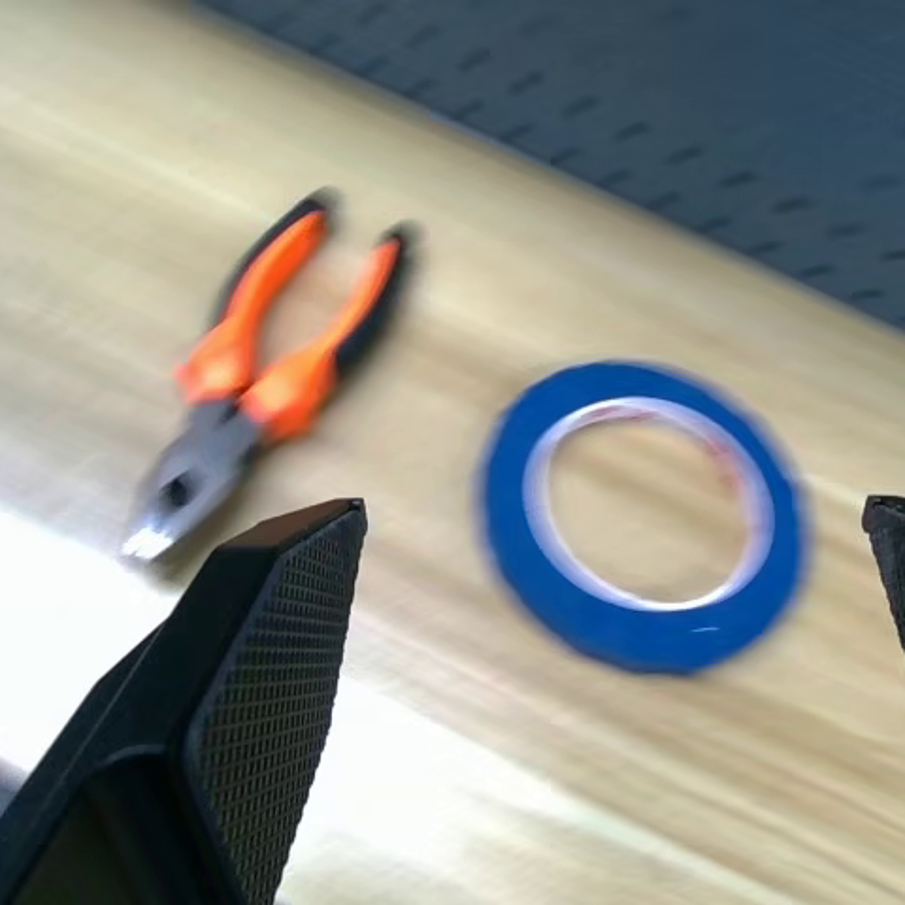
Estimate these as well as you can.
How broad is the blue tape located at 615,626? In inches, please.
4.5 in

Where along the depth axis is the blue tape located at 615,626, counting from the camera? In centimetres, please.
23.4 cm

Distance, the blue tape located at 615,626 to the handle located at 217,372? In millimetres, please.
149 mm

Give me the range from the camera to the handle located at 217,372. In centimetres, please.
23.5 cm

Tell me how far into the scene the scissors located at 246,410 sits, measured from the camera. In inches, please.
9.2 in

